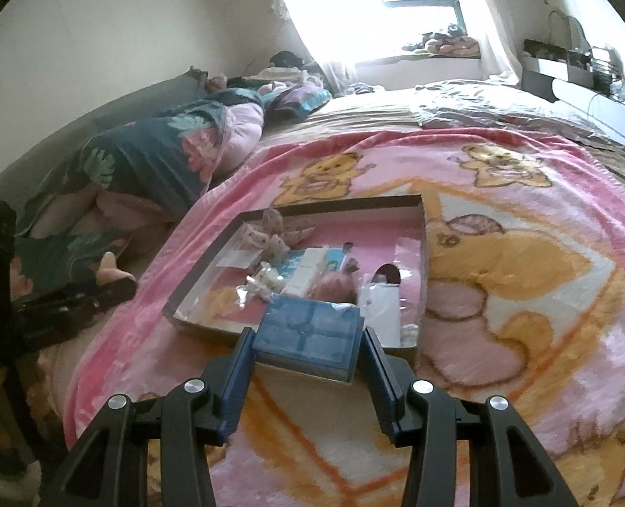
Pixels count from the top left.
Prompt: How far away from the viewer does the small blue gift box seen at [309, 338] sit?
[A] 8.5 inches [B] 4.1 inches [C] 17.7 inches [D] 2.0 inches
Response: B

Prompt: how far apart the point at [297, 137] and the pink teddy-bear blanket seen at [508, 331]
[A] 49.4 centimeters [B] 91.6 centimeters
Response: B

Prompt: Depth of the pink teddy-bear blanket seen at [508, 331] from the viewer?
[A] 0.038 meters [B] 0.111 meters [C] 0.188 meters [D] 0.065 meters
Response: C

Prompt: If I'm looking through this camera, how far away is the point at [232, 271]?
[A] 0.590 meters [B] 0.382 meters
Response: B

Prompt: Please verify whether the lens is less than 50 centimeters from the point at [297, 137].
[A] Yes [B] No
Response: B

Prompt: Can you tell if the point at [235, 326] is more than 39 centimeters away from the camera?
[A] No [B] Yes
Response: A

